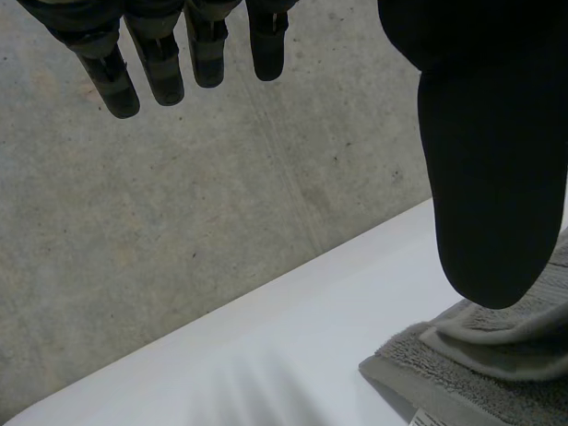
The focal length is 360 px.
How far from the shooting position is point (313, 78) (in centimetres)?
67.4

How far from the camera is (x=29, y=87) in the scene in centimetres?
53.7

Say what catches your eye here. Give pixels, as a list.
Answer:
- towel (483,372)

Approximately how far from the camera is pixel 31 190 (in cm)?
53.8

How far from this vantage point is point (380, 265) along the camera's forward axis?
495 millimetres

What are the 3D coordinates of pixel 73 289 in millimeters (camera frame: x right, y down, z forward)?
(-327, 118, 554)

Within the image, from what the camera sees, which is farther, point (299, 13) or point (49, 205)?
point (299, 13)

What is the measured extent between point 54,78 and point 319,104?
17.15 inches

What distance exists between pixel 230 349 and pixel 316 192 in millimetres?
341

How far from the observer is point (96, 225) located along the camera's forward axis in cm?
56.4

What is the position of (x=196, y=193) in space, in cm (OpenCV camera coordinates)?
(-14.7, -3.3, 61.0)

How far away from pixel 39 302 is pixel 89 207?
0.529ft

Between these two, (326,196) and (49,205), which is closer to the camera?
(49,205)

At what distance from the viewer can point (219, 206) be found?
2.038ft

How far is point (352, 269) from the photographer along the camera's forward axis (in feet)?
1.725

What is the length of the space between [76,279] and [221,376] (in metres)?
0.322

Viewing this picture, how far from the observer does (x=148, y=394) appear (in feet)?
1.339
